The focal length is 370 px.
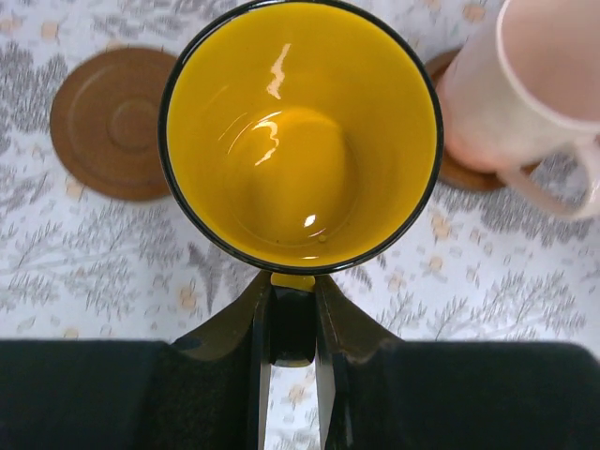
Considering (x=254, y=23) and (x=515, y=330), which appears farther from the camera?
(x=515, y=330)

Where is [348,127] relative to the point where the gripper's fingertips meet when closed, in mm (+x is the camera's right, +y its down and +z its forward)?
(24, -64, 10)

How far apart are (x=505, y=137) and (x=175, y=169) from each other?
7.04 inches

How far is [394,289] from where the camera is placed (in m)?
0.252

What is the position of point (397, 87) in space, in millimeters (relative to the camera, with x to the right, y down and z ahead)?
(32, -49, 124)

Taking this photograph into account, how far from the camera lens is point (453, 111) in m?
0.222

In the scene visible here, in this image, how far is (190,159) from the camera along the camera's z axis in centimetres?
12.2

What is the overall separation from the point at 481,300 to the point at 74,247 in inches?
11.04

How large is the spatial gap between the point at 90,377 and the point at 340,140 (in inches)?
5.81

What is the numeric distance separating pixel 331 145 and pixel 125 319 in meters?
0.176

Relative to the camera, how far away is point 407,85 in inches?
4.72

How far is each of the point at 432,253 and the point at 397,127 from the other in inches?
5.79

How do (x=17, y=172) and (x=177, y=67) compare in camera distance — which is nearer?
(x=177, y=67)

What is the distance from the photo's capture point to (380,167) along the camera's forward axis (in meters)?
0.148

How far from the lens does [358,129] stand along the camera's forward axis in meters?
0.155

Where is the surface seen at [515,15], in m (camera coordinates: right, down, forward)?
(0.116, -0.117, 0.196)

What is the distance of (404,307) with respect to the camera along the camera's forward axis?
25.0 cm

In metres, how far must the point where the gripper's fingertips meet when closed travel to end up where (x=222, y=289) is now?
0.109

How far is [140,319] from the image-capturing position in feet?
0.779

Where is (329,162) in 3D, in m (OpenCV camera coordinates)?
(0.012, -0.031, 0.166)

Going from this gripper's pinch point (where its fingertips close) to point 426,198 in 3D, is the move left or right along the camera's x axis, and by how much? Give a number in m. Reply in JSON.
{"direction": "right", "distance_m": 0.042}

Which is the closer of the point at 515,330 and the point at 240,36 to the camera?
the point at 240,36

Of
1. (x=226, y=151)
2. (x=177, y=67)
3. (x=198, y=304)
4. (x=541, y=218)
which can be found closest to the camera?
(x=177, y=67)

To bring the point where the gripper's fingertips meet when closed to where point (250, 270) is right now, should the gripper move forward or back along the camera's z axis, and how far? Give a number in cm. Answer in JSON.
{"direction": "forward", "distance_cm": 9.7}

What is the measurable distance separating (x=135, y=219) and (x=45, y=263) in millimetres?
64

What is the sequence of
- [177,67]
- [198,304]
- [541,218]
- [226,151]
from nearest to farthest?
1. [177,67]
2. [226,151]
3. [198,304]
4. [541,218]

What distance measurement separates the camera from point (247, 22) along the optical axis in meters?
0.115
